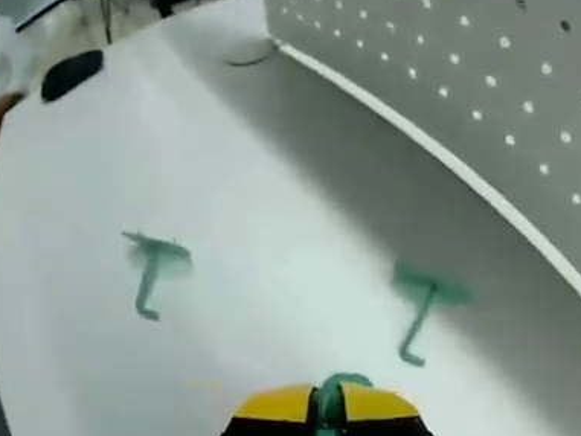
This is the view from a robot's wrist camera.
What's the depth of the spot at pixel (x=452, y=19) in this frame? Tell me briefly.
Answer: About 13.8 cm.
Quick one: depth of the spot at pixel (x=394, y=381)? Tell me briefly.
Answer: I'd say 13.3 cm.
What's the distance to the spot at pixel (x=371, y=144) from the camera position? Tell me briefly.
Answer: It's roughly 21.9 cm from the lens.
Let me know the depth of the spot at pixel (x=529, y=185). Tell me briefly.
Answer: Somewhere near 15.2 cm.
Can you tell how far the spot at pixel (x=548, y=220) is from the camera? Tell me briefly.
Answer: 14.9 cm or so.
